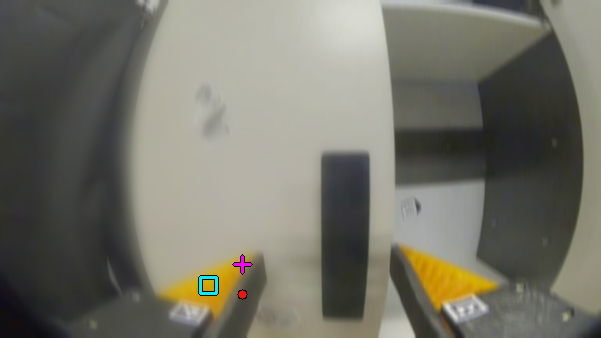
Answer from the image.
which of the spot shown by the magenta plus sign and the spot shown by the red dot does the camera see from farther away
spot shown by the magenta plus sign
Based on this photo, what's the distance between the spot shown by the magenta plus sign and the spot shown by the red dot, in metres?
0.032
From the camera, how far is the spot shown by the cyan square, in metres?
0.103
